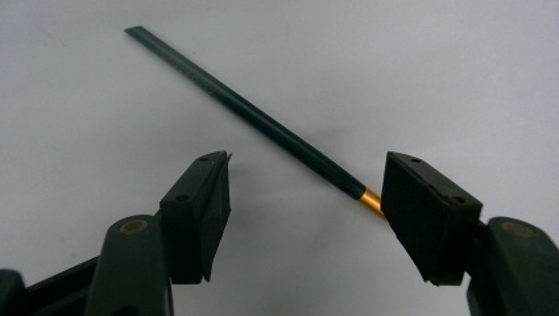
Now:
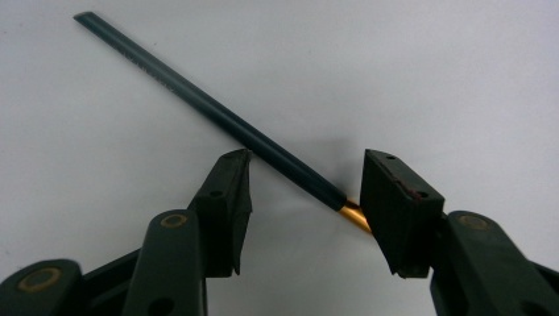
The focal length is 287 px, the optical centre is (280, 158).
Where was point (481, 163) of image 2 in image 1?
[484, 157]
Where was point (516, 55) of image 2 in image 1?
[513, 59]
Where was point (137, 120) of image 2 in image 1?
[178, 120]
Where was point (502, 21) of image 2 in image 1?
[501, 29]
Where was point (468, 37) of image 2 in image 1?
[470, 43]
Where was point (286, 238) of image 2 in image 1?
[310, 227]
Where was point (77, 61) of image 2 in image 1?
[126, 68]
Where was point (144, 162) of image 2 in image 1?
[184, 158]
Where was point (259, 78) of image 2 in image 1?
[285, 82]
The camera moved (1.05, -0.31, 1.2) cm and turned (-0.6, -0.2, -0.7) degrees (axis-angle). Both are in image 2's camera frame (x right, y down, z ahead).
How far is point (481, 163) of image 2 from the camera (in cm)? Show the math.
Same point in image 1: (484, 157)
Lens distortion: small
Without the rotation = (484, 157) rotated by (0.6, 0.2, 0.7) degrees = (486, 156)
Shift in y = 156 − 163 = -7 px, too small to triangulate
Estimated depth ≈ 12.1 cm
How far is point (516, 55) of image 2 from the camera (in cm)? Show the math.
Same point in image 1: (513, 59)
Lens distortion: small
Without the rotation = (513, 59) rotated by (0.6, 0.2, 0.7) degrees = (517, 58)
Shift in y = 58 − 55 = 3 px, too small to triangulate
Estimated depth ≈ 11.5 cm
